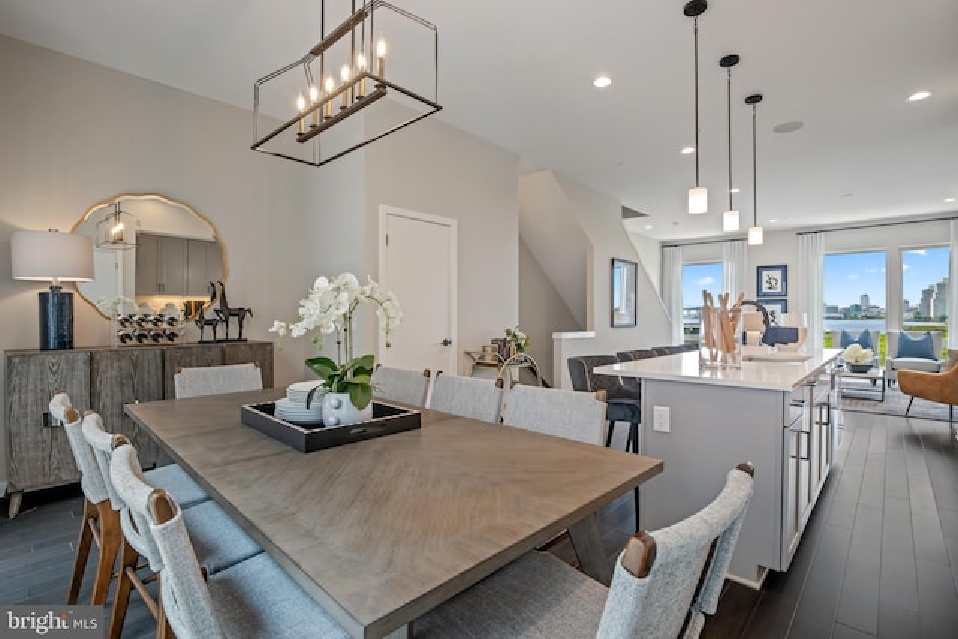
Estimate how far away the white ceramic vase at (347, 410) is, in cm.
167.2
